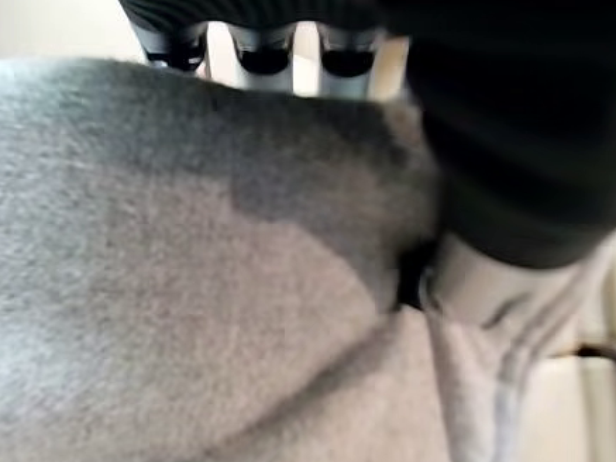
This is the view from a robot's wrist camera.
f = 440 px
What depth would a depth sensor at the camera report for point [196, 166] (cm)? About 9.8 cm.
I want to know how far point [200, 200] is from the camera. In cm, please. About 9.8 cm.
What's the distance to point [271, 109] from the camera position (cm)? About 10.4 cm.
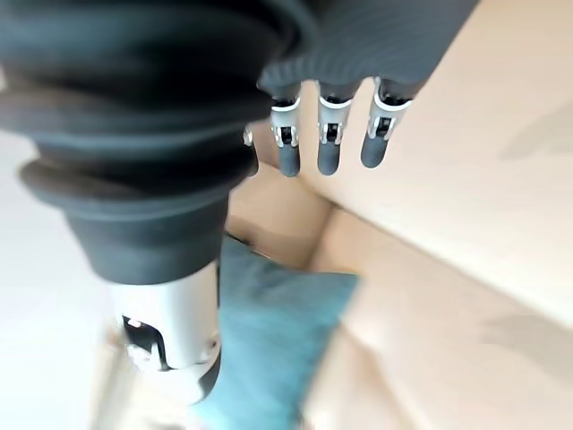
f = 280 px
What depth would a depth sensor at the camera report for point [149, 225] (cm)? About 6.5 cm.
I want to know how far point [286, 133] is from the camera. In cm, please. About 16.7 cm.
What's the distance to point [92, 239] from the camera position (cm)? About 6.6 cm.
